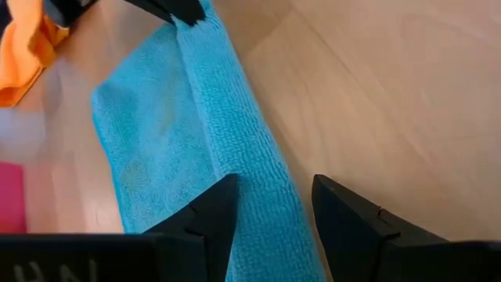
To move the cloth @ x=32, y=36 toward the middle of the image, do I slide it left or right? right
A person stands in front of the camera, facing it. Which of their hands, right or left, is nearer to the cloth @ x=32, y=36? right
